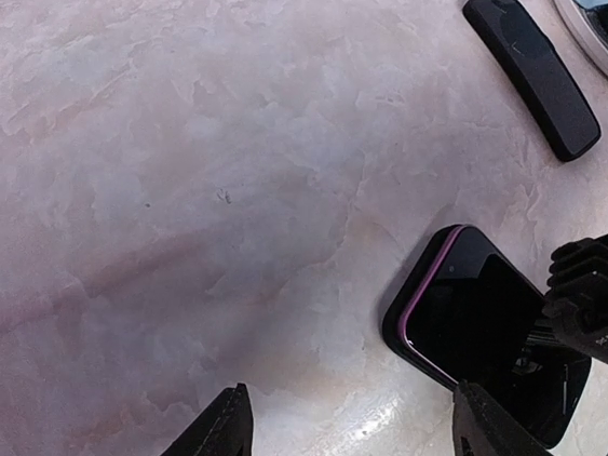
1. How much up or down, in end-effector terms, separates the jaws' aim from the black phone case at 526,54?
Approximately 8.8 cm up.
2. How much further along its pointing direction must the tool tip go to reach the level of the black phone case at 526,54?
22.9 cm forward.
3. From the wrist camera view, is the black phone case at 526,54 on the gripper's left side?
Nope
